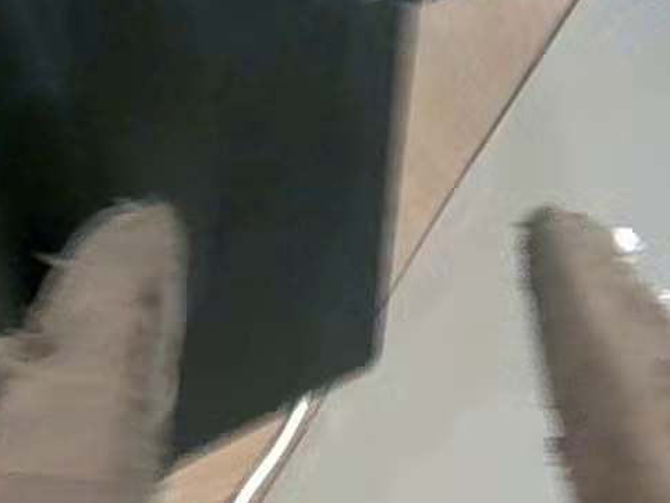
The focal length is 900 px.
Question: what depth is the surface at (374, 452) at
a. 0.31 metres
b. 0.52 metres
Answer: b

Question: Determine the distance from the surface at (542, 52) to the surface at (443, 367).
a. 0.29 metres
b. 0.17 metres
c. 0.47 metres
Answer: b

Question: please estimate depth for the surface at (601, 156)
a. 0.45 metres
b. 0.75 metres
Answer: a

